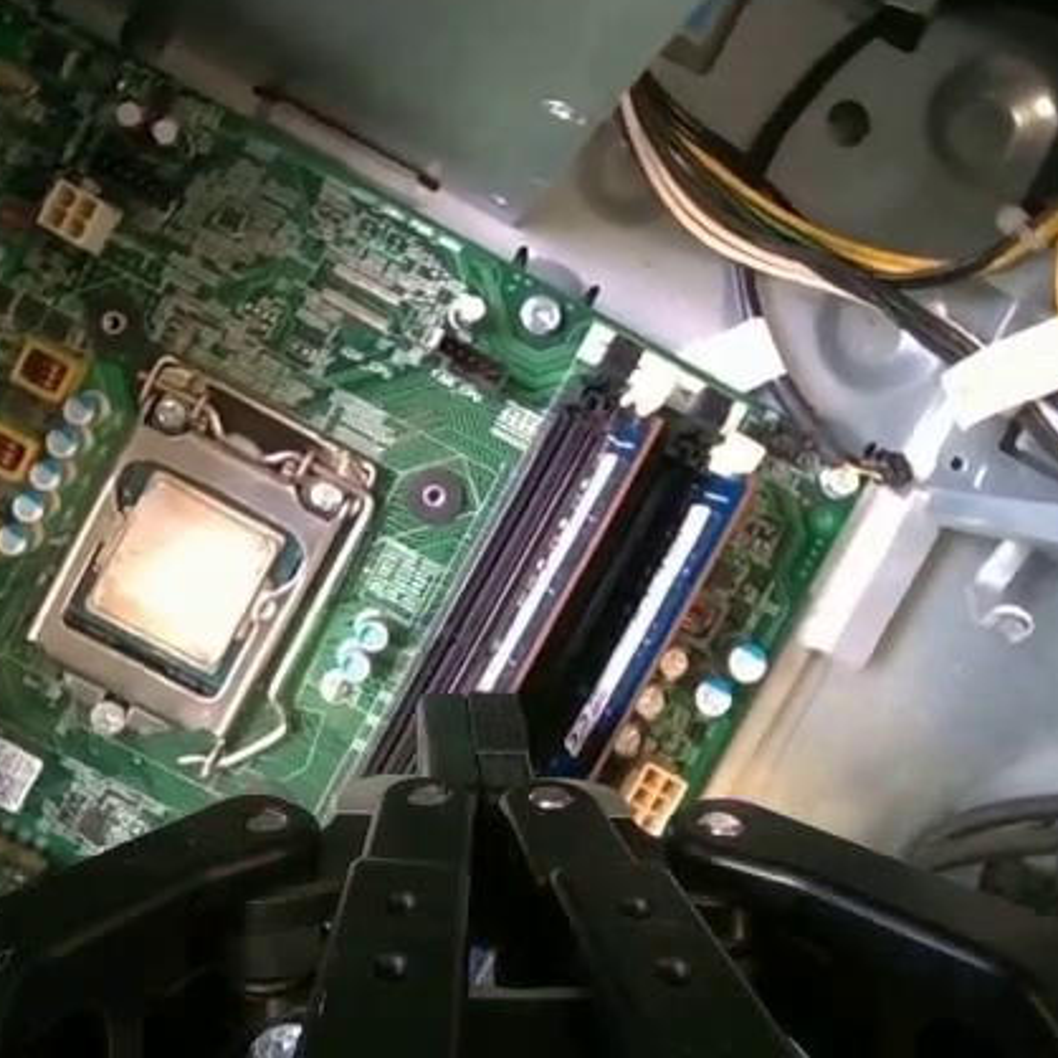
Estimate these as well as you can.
<question>Which side of centre, left or right, is the only one the processor socket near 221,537 is present in?</question>
<answer>left</answer>
<question>Should the camera swing right or left to carry the processor socket away from the centre of the view?</question>
<answer>right</answer>
<question>Relative to the green motherboard near 59,310, is the camera's pointing error a rightward one?</question>
<answer>yes</answer>
<question>After a left-right mirror of this image, would the part of the green motherboard near 59,310 sit in the right or left half?</question>
<answer>right</answer>
